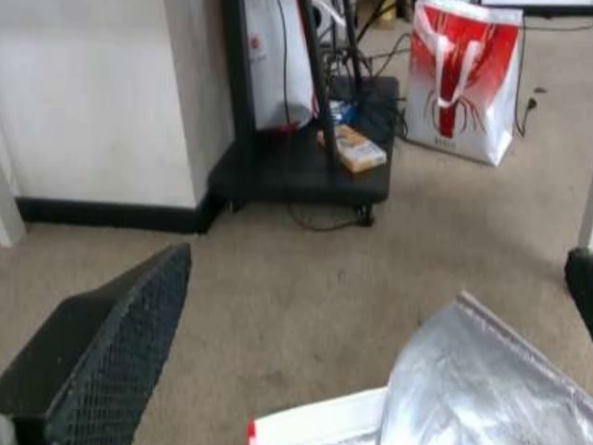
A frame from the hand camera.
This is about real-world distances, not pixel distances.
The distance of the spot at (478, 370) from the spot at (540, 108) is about 141.6 cm.
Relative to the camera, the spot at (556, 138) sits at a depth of 132.1 cm.
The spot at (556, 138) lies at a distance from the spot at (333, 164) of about 75.1 cm.
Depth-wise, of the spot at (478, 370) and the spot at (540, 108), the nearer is the spot at (478, 370).
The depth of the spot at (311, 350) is 76.8 cm.
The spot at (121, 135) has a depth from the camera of 101.5 cm.
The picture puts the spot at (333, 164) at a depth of 107.1 cm.
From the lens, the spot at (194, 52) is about 99.4 cm away.
